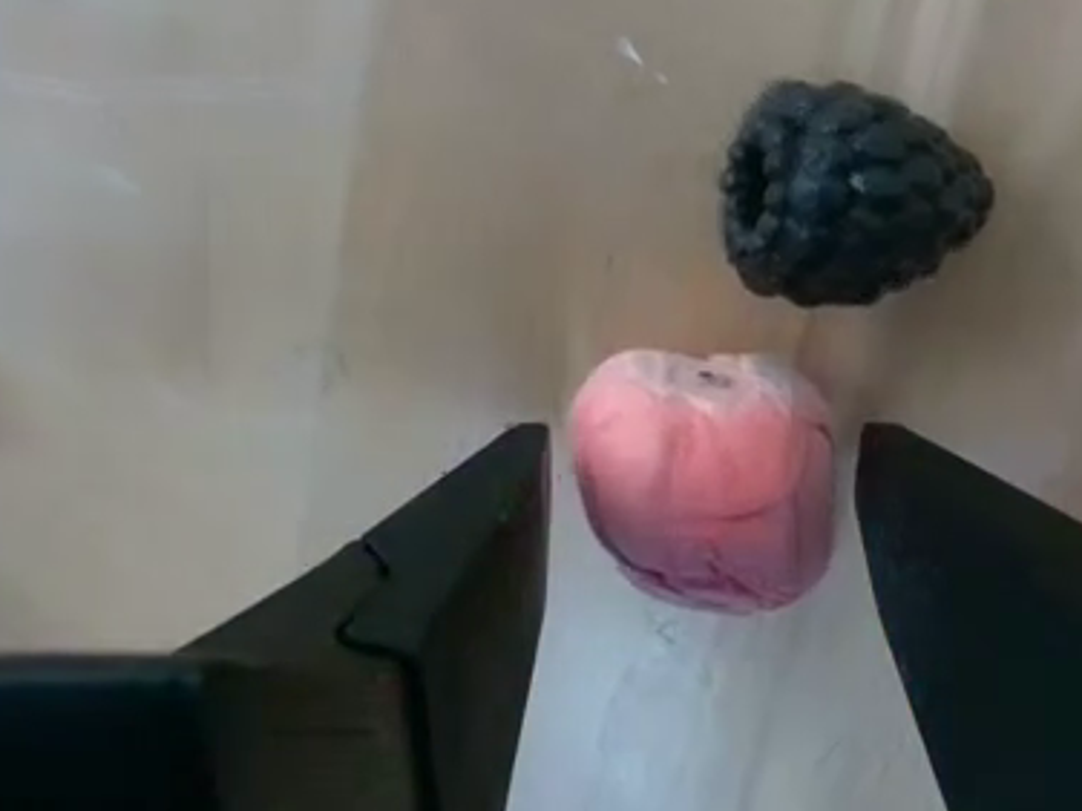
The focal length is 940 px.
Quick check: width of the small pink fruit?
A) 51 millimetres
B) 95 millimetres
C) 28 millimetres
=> C)
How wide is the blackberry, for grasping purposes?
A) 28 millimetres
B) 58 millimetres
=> A)
